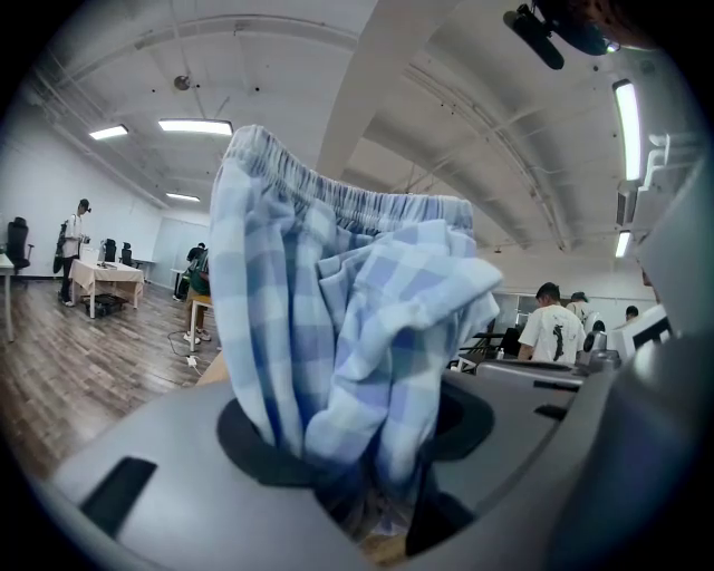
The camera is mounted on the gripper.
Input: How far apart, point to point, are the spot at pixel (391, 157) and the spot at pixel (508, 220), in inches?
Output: 131.2 inches.
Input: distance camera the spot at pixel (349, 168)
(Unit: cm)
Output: 315.1 centimetres.
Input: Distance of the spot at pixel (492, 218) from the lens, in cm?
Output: 311.7 centimetres.
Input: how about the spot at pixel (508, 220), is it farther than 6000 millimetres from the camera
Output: No.
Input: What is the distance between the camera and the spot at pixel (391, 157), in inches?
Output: 102.5 inches.
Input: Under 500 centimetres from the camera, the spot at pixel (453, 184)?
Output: Yes.
